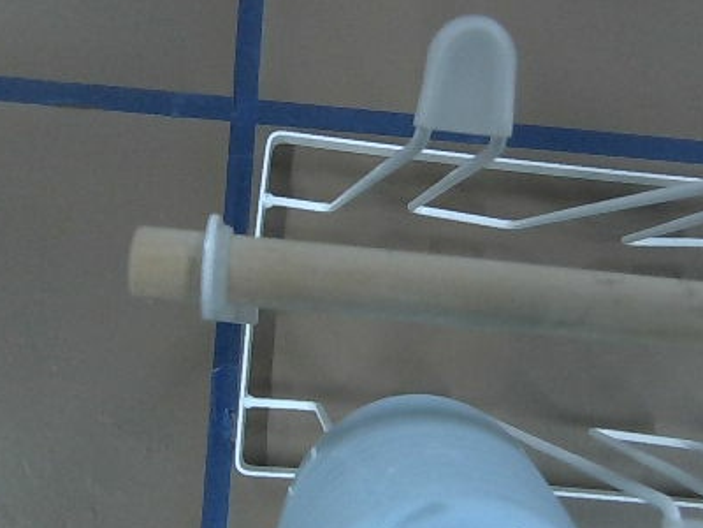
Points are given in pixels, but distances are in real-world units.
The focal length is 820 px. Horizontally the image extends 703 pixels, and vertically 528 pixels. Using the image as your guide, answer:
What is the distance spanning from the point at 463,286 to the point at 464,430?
1.90 inches

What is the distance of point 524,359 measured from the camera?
32.5cm

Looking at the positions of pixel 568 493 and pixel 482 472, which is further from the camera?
pixel 568 493

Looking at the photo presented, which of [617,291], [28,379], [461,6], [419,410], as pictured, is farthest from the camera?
[461,6]

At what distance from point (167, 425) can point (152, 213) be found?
0.271 ft

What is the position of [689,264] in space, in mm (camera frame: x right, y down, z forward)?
(139, 0, 332)

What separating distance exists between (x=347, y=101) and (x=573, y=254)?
110 millimetres

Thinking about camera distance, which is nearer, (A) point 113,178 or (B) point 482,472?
(B) point 482,472

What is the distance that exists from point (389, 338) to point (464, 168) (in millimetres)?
78

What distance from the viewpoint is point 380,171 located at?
0.325 meters

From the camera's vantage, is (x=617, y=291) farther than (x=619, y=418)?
No

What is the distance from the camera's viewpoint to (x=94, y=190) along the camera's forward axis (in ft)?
1.063

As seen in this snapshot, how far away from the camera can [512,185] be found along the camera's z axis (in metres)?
0.331

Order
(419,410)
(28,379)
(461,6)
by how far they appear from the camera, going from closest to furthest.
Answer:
(419,410) < (28,379) < (461,6)

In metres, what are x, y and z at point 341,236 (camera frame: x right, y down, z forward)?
(-0.004, -0.011, 0.326)

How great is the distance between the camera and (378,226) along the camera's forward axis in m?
0.327

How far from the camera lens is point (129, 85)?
1.077ft

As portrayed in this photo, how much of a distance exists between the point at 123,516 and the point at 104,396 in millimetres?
46

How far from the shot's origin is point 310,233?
0.325m

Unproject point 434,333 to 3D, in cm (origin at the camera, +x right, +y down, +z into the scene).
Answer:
(3.3, 2.8, 32.4)

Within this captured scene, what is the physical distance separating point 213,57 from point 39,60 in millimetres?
68

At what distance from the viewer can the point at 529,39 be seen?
33.7 cm

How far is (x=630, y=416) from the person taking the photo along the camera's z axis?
325 mm
